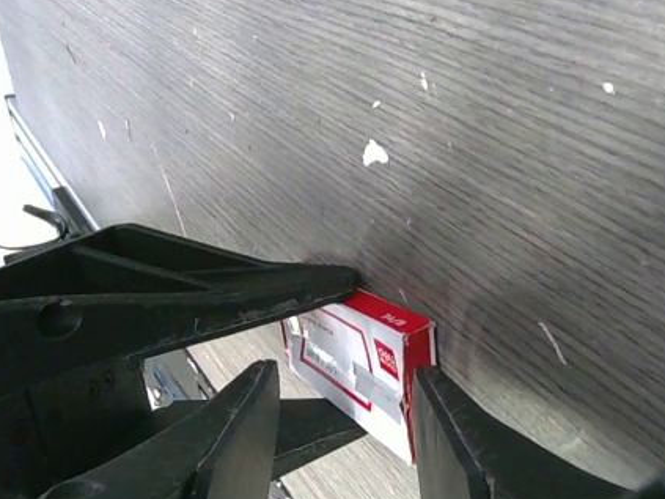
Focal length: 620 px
Prompt: Should the end effector go left or right so it's aligned with the red label seen at (387, 359)?
Response: For the red label seen at (387, 359), it's right.

Prompt: Moving forward 3.9 cm along where it's aimed, does the hand stay short of the box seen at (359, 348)?
Response: No

